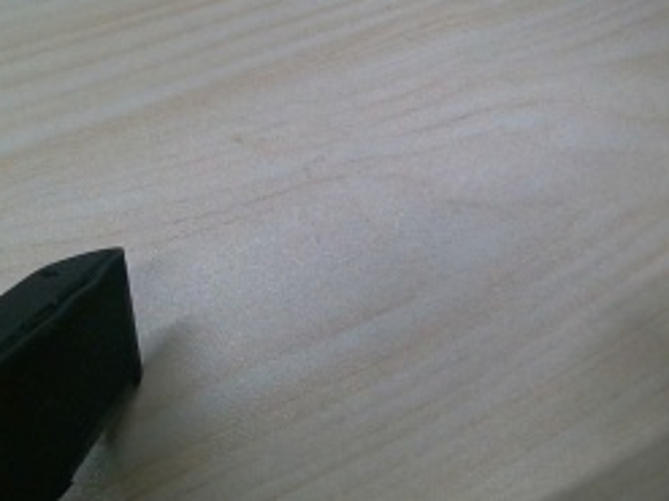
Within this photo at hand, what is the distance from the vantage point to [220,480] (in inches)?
3.55

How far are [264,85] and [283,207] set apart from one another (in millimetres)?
30

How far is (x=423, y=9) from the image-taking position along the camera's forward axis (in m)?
0.132

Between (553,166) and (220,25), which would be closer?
(553,166)

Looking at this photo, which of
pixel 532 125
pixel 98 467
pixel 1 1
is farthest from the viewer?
pixel 1 1

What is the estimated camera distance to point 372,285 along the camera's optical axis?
0.103 meters

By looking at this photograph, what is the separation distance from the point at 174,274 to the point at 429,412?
5.0 cm

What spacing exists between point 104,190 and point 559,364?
0.088 metres

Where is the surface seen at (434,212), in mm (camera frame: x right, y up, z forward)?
(19, 7, 109)

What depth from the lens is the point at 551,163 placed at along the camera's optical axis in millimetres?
112

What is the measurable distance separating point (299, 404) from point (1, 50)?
4.06 inches

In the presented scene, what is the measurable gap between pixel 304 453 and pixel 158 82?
82mm

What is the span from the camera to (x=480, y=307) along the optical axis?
0.100m

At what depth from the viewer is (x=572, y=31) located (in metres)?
0.126

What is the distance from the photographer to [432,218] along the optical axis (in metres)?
0.108

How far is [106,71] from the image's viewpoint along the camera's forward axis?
5.03 inches

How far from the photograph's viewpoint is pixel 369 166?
0.373ft

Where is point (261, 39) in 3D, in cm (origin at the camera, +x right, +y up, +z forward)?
(-1.6, 4.6, 13.0)

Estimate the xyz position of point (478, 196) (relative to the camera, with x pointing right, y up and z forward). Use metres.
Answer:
(0.027, 0.010, 0.110)

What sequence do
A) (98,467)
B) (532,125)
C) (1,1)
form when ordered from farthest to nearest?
1. (1,1)
2. (532,125)
3. (98,467)

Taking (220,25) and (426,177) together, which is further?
(220,25)

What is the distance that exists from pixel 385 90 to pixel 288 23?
0.095 feet

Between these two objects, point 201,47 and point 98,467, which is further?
point 201,47
